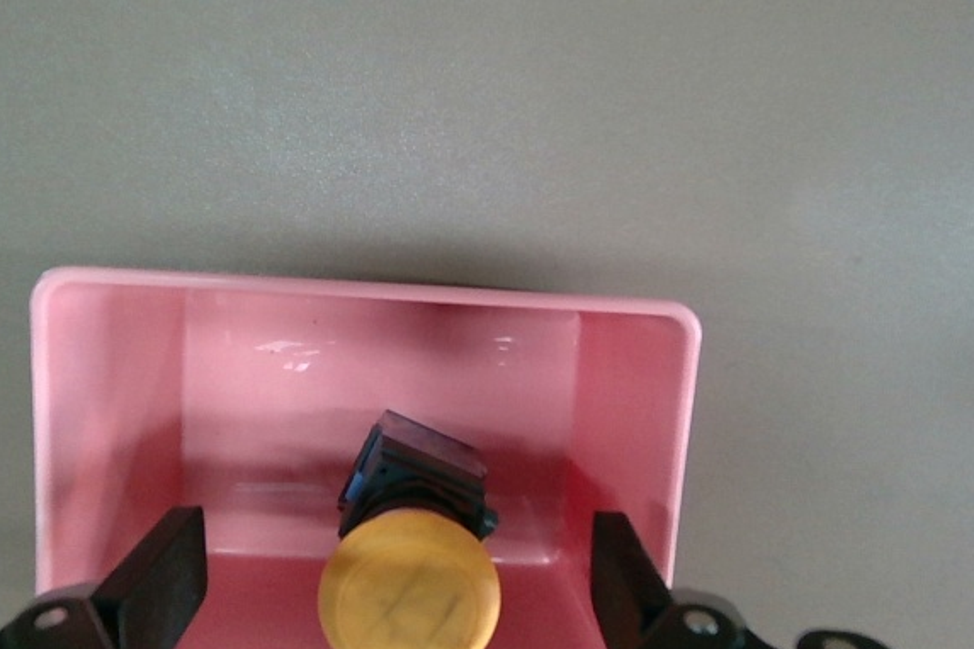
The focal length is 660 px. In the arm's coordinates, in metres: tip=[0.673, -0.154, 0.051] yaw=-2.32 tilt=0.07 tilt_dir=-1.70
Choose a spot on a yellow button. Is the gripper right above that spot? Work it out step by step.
Yellow button: at (412, 583)
Where the gripper would land: (404, 527)
Gap right in the picture ~ 0.001 m
Gap up in the picture ~ 0.000 m
Picture right, in the arm's axes = (cos(yaw), sin(yaw)) = (cos(-2.32), sin(-2.32)) = (-0.681, -0.732)
Picture up, in the arm's axes = (-sin(yaw), cos(yaw)) = (0.732, -0.681)
Move = gap right * picture right + gap up * picture up = 0.001 * (-0.681, -0.732) + 0.000 * (0.732, -0.681) = (-0.001, -0.001) m
Target = tip + move = (0.673, -0.154) + (-0.001, -0.001) = (0.672, -0.155) m
Distance to move = sqrt((-0.001)**2 + (-0.001)**2) = 0.001 m
Lined up (within 0.02 m)? 0.001 < 0.02, so yes
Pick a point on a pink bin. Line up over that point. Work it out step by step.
Pink bin: at (226, 395)
Where the gripper would land: (404, 527)
Gap right in the picture ~ -0.058 m
Gap up in the picture ~ 0.023 m
Picture right, in the arm's axes = (cos(yaw), sin(yaw)) = (cos(-2.32), sin(-2.32)) = (-0.681, -0.732)
Picture up, in the arm's axes = (-sin(yaw), cos(yaw)) = (0.732, -0.681)
Move = gap right * picture right + gap up * picture up = -0.058 * (-0.681, -0.732) + 0.023 * (0.732, -0.681) = (0.056, 0.027) m
Target = tip + move = (0.673, -0.154) + (0.056, 0.027) = (0.729, -0.127) m
Distance to move = sqrt(0.056**2 + 0.027**2) = 0.062 m
Already lined up (within 0.02 m)? 0.062 >= 0.02, so no
